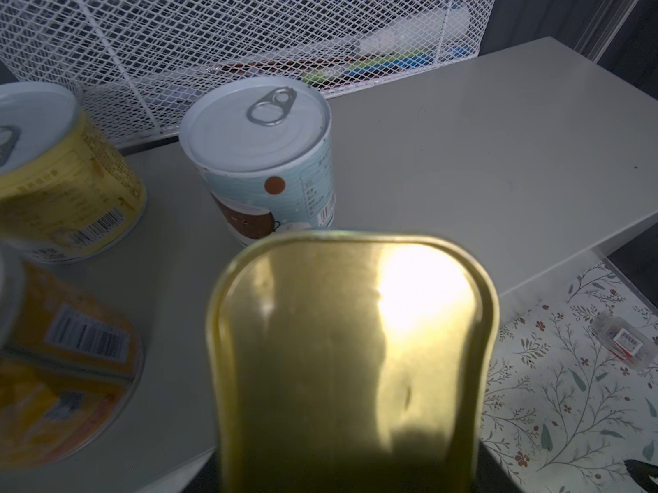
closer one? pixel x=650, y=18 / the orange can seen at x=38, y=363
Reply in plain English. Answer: Looking at pixel x=650, y=18 and the orange can seen at x=38, y=363, the camera sits closer to the orange can seen at x=38, y=363.
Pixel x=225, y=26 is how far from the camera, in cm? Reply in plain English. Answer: Pixel x=225, y=26 appears at a camera distance of 19.8 centimetres.
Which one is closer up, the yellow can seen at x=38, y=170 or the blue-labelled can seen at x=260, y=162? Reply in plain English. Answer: Of the yellow can seen at x=38, y=170 and the blue-labelled can seen at x=260, y=162, the shallower in depth is the blue-labelled can.
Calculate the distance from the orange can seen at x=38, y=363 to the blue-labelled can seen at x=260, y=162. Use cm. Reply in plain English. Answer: From the orange can seen at x=38, y=363 to the blue-labelled can seen at x=260, y=162 it is 9.7 centimetres.
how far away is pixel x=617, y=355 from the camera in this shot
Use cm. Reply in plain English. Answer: Along the camera's viewing axis, pixel x=617, y=355 is 43.9 centimetres out.
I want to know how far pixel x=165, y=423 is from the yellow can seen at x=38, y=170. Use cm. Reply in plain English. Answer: The distance separating pixel x=165, y=423 and the yellow can seen at x=38, y=170 is roughly 12.4 centimetres.
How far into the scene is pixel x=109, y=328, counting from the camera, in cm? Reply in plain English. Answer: Pixel x=109, y=328 sits 12.9 centimetres from the camera.
